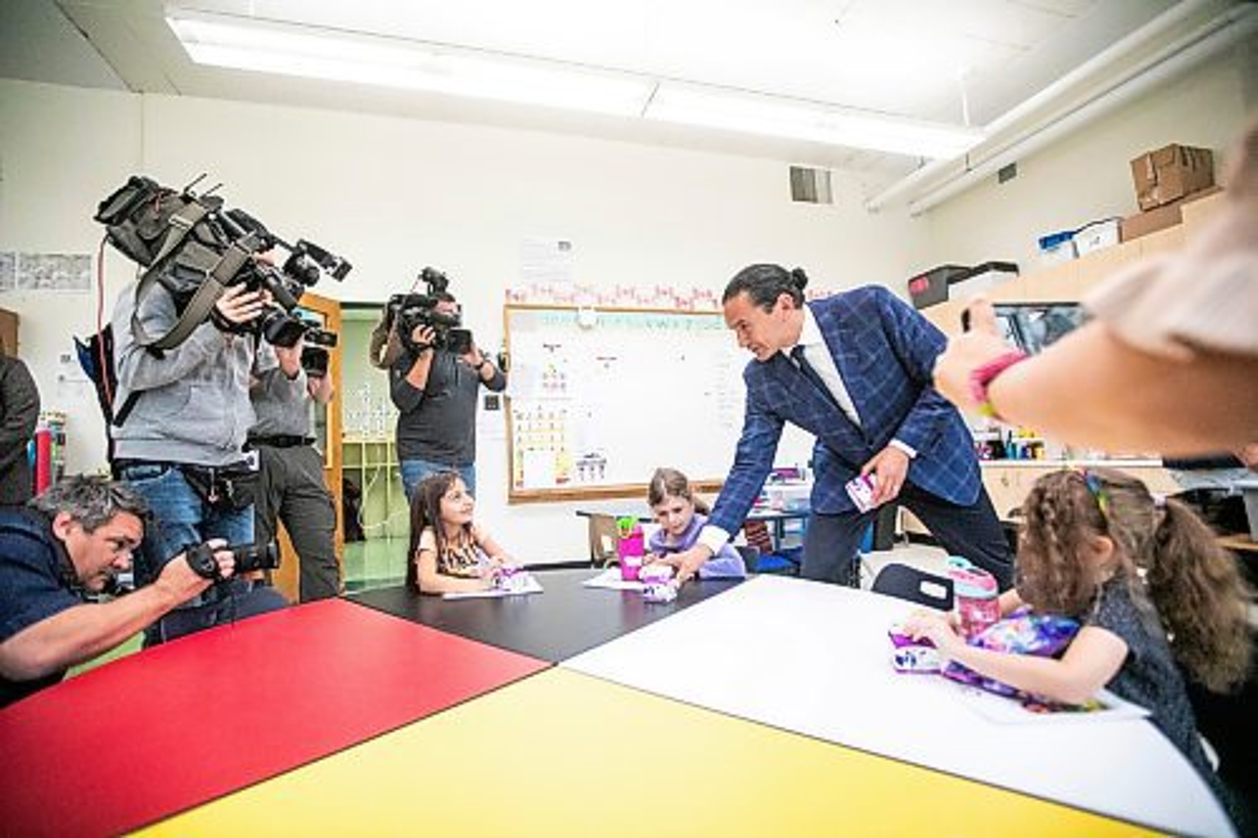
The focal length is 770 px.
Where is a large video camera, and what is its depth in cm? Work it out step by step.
Pixel: (215, 255)
Edge pixels: (101, 205), (300, 298)
Span in the image = sqrt((300 - 101)**2 + (298 - 205)**2) = 220 px
Physical span ~ 59.6 cm
Depth = focal length * physical span / span in the image = 770 * 59.6 / 220 = 208.6 cm
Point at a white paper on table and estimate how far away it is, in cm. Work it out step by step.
Pixel: (1047, 718)
Edge pixels: (967, 705), (1148, 713)
Span in the image = sqrt((1148 - 967)**2 + (713 - 705)**2) = 181 px
Physical span ~ 27.9 cm
Depth = focal length * physical span / span in the image = 770 * 27.9 / 181 = 118.7 cm
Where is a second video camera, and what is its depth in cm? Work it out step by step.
Pixel: (428, 315)
Edge pixels: (393, 295), (469, 351)
Span in the image = sqrt((469 - 393)**2 + (351 - 295)**2) = 94 px
Physical span ~ 38.3 cm
Depth = focal length * physical span / span in the image = 770 * 38.3 / 94 = 313.7 cm
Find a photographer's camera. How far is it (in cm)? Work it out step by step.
Pixel: (237, 552)
Edge pixels: (189, 562), (278, 557)
Span in the image = sqrt((278 - 189)**2 + (562 - 557)**2) = 89 px
Physical span ~ 19.3 cm
Depth = focal length * physical span / span in the image = 770 * 19.3 / 89 = 167.0 cm
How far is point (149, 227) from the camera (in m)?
2.080
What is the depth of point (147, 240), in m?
2.080
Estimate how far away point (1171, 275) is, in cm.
69.3
